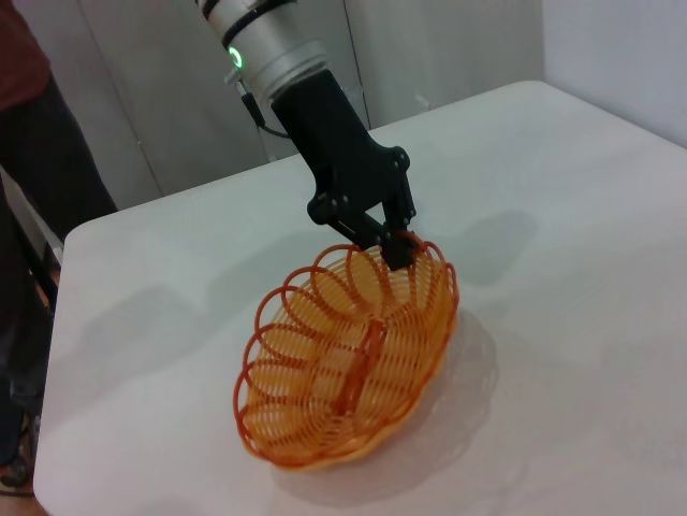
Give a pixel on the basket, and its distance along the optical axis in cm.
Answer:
[349,360], 42.8 cm

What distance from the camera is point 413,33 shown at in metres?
1.431

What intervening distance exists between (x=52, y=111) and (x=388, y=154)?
3.174ft

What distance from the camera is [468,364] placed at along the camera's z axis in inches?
17.67

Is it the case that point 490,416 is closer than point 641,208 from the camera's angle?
Yes

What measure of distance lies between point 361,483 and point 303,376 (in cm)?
7.7

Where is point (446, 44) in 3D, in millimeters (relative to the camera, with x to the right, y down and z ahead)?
(188, -424, 1288)

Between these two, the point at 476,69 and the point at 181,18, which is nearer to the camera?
the point at 476,69

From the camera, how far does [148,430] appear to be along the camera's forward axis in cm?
45.5

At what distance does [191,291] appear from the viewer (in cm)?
58.6

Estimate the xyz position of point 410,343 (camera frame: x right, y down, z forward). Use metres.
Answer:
(0.039, 0.054, 0.423)

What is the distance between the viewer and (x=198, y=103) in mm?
1818

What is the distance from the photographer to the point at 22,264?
4.497 ft

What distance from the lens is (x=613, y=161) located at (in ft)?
2.074

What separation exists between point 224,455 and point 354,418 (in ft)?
0.309

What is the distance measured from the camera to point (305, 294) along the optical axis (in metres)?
0.456

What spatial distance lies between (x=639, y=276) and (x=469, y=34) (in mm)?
800

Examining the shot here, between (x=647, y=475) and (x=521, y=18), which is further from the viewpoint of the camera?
(x=521, y=18)
